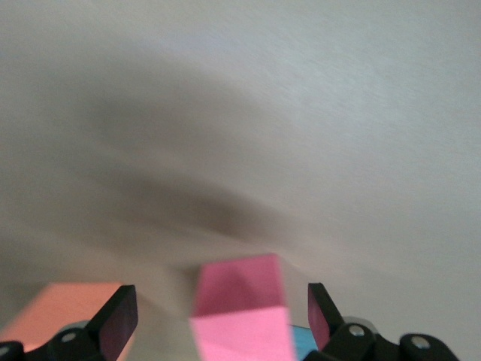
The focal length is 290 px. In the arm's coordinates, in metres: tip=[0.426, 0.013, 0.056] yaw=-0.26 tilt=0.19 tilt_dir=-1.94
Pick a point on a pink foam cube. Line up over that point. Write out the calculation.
Pink foam cube: at (245, 307)
Spot straight below the gripper: (228, 235)
Gap right in the image ≈ 0.013 m
Gap up in the image ≈ -0.018 m
Image right, in the arm's axes = (cos(yaw), sin(yaw)) = (cos(-0.26), sin(-0.26)) = (0.966, -0.257)
Image up, in the arm's axes = (-sin(yaw), cos(yaw)) = (0.257, 0.966)
Move = gap right × image right + gap up × image up = 0.013 × (0.966, -0.257) + (-0.018) × (0.257, 0.966) = (0.008, -0.021) m
Goal = tip + move = (0.426, 0.013) + (0.008, -0.021) = (0.434, -0.008) m
Distance to move = √(0.008² + (-0.021)²) = 0.022 m
Already lined up (within 0.02 m)? 0.022 ≥ 0.02, so no
